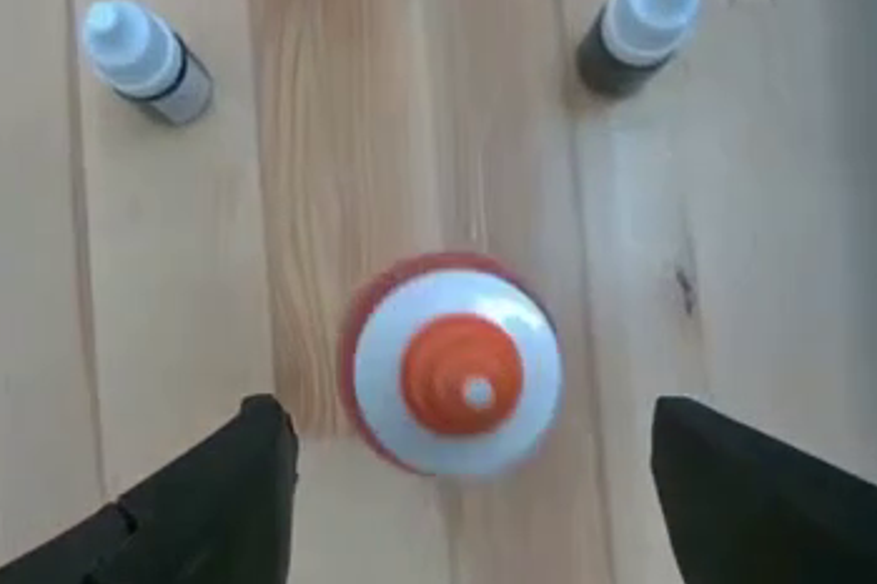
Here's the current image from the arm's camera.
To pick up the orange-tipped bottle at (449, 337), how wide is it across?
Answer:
~0.029 meters
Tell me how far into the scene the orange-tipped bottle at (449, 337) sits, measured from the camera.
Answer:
~0.099 meters
